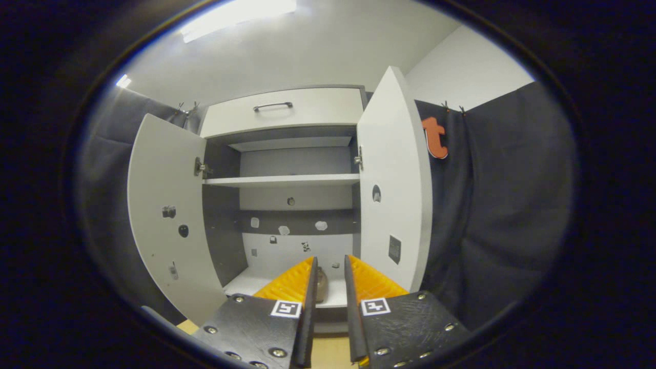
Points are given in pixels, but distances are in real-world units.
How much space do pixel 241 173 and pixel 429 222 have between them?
705 millimetres

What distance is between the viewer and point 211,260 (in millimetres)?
371

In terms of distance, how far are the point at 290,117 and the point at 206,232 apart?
0.459 metres

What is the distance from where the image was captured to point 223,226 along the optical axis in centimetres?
50.3

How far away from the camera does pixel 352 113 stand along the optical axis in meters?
0.387

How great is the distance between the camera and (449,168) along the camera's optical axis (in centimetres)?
69.9

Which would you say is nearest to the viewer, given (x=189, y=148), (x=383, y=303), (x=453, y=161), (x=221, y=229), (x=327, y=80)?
(x=383, y=303)

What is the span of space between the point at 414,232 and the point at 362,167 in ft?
0.804

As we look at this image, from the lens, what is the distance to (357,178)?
1.303 feet

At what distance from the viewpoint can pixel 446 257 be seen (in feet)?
2.281

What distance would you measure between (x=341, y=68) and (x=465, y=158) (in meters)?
1.678

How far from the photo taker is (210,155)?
16.40 inches

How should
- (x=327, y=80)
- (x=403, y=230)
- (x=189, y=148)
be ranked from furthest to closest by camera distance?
(x=327, y=80) → (x=189, y=148) → (x=403, y=230)

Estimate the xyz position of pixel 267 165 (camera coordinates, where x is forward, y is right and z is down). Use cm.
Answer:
(64.8, -25.5, -10.8)

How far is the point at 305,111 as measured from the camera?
384 millimetres

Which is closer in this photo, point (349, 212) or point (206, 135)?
point (206, 135)

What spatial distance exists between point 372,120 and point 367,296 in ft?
0.960

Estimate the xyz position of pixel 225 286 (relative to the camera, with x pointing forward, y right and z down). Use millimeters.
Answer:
(424, -386, 414)

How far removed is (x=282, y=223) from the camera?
67.1 centimetres

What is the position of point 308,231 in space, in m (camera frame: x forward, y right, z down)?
(0.673, -0.085, 0.205)

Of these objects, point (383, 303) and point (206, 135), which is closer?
point (383, 303)

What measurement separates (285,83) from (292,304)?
2.191 metres

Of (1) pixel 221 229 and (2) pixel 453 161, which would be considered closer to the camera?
(1) pixel 221 229
